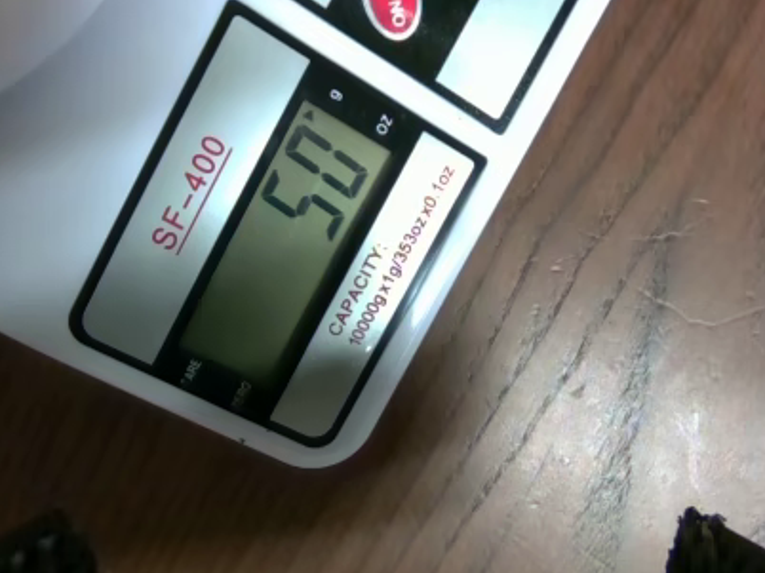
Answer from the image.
**If the image were rotated a full 360 degrees, which side would the scale at (200,212) be on, left or right?**
left

**To move the scale at (200,212) toward the middle of the image, do I slide it right or left?**
right

